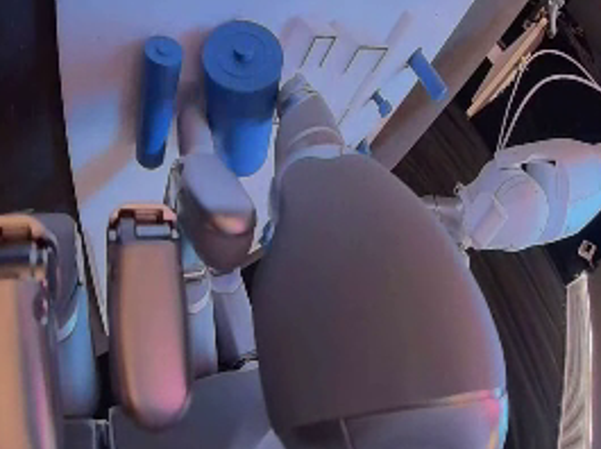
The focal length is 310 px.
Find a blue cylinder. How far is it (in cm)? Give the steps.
Position in the image: (243, 60)
Endpoints: (207, 98), (275, 98)
Size in the image = 275 - 207 = 68 px
Actual size ≈ 2.6 cm
Depth = focal length · actual size / size in the image = 310 · 2.6 / 68 = 11.9 cm
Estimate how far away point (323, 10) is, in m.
0.149
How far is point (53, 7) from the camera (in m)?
0.075
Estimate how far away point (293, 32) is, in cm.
14.8
